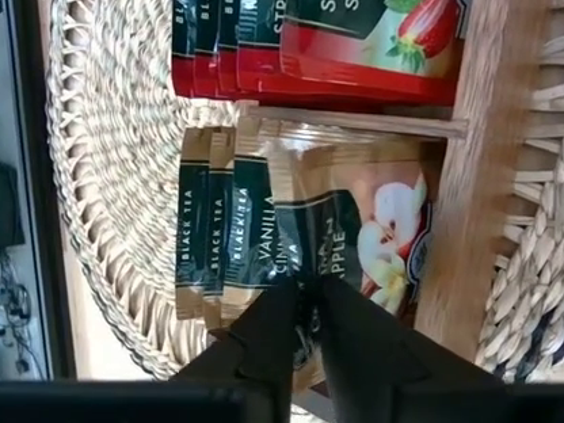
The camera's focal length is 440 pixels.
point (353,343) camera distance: 0.074 m.
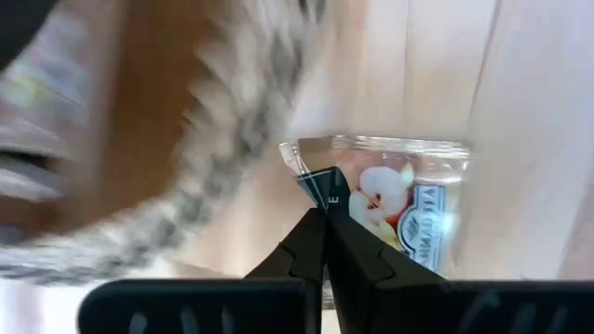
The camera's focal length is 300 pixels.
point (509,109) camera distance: 0.102 m.
